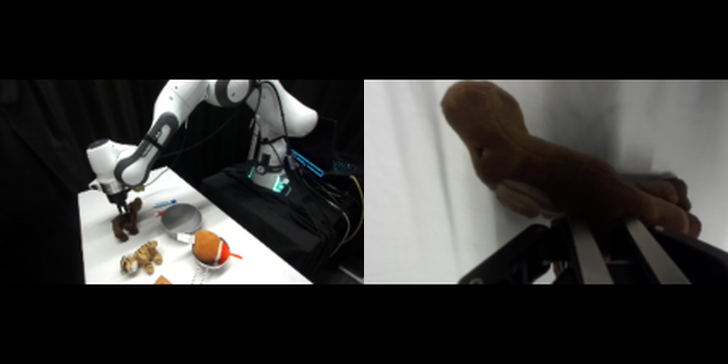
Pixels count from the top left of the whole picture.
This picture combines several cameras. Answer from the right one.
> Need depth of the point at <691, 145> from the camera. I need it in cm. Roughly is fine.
17 cm from the camera.
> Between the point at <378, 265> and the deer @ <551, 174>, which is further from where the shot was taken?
The point at <378, 265> is deeper.
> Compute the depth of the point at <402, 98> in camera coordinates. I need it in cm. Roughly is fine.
Looks like 16 cm.
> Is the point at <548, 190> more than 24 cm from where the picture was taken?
No
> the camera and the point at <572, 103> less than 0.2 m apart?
Yes
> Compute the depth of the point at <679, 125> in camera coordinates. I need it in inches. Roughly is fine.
That's 6 in.
